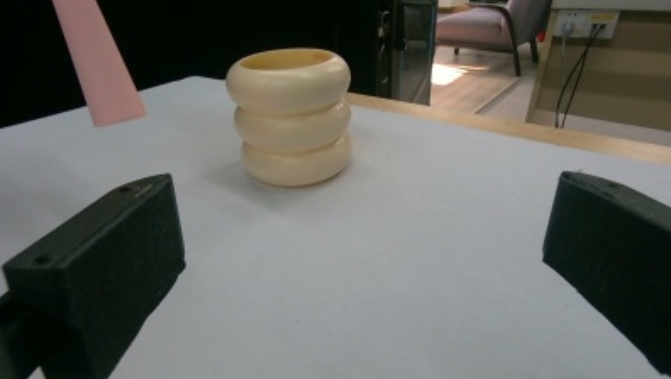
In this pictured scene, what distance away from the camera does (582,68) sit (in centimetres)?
119.7

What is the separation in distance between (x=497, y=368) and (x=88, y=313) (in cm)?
17.2

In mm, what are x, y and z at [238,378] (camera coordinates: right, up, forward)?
(-46, -90, 174)

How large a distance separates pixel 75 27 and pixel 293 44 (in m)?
1.137

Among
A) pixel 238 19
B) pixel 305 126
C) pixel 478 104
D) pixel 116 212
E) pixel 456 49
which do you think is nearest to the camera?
pixel 116 212

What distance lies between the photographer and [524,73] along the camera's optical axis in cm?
299.1

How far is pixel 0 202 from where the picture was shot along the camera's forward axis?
0.324 meters

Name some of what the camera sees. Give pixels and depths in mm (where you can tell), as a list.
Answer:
- cup [290, 117]: 287 mm
- brush handle [95, 58]

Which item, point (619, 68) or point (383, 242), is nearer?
point (383, 242)

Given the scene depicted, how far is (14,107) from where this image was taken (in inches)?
28.37

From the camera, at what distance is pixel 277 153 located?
30.3 centimetres

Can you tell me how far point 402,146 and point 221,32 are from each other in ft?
2.862

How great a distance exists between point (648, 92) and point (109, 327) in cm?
157.8

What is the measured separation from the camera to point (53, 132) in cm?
45.7

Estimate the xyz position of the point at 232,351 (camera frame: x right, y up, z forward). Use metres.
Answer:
(-0.052, -0.082, 0.186)

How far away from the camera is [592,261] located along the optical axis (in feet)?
0.249

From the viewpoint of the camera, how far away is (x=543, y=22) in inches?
117.70
